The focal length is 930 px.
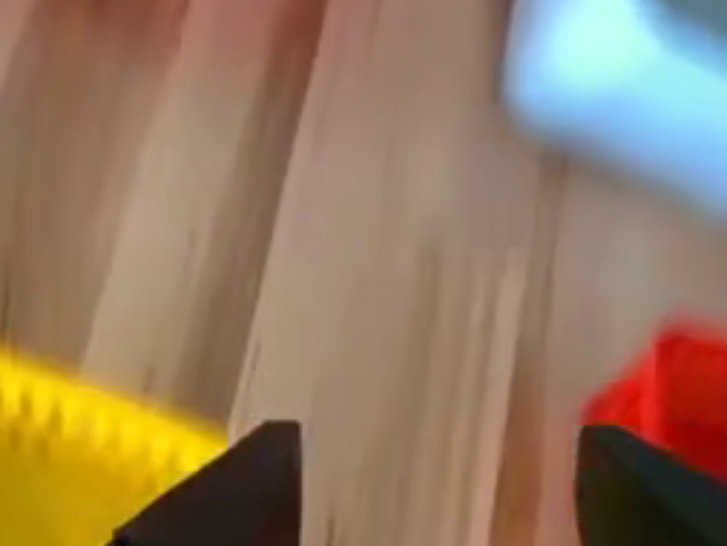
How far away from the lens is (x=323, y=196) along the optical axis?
0.970 ft

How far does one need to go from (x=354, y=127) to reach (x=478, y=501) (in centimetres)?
12.6

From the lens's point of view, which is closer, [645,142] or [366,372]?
[366,372]

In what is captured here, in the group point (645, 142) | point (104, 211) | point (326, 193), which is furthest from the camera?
point (645, 142)

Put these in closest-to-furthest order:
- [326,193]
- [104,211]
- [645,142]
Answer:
[104,211], [326,193], [645,142]

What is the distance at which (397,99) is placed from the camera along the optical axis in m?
0.32

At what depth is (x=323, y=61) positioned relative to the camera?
0.31 metres

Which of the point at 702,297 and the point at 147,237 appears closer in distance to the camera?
the point at 147,237

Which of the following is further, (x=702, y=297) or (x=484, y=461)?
(x=702, y=297)

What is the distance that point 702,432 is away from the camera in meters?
0.32

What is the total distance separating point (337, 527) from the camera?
270 millimetres

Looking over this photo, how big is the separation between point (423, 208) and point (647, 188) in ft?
0.31

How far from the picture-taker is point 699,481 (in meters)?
0.09

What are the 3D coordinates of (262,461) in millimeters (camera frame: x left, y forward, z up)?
(10, 92, -19)

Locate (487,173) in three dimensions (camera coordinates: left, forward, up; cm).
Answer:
(-4.2, 32.1, 3.4)

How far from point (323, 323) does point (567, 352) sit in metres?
0.09

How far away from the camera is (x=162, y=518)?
0.253ft

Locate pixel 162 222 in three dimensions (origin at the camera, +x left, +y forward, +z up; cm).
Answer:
(5.9, 27.4, 1.5)

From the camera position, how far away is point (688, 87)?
0.28 m

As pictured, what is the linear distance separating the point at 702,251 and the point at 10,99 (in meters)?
0.24

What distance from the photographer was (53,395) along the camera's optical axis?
0.667ft

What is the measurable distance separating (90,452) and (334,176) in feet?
0.39

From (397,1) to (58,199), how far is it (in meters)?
0.14
